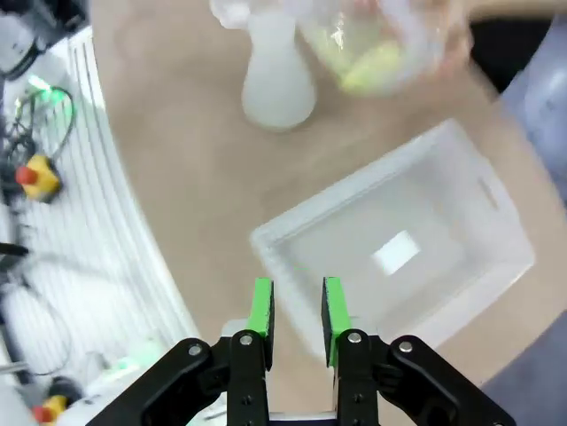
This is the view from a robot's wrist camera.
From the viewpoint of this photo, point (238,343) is 10 centimeters away.
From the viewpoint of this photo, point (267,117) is 42 centimeters away.
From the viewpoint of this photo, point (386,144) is 44 centimeters away.
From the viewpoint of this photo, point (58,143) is 61 centimeters away.
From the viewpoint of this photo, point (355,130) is 44 centimeters away.
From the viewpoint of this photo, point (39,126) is 62 centimeters away.
